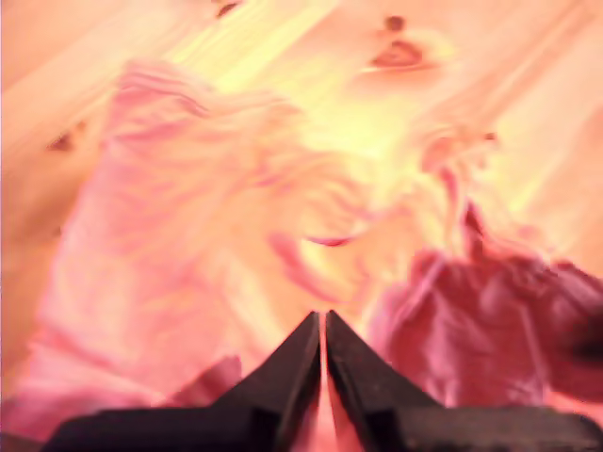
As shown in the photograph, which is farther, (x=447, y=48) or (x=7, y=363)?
(x=447, y=48)

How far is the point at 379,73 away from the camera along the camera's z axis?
294 millimetres

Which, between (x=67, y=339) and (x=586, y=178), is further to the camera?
(x=586, y=178)

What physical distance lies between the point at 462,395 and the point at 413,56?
226 mm

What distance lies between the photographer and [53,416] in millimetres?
227

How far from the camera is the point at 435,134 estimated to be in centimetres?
29.0

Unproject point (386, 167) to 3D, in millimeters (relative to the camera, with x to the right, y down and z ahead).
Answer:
(49, -44, 280)

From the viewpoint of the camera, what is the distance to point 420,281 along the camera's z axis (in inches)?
10.49

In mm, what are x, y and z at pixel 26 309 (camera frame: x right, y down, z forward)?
(-158, 42, 236)

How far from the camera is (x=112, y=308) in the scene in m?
0.242

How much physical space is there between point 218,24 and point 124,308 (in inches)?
7.61

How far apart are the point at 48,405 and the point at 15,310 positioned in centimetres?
5.5

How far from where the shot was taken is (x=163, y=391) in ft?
0.774

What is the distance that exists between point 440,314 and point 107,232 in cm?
20.5

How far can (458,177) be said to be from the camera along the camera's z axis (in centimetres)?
28.5

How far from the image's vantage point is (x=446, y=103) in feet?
0.974
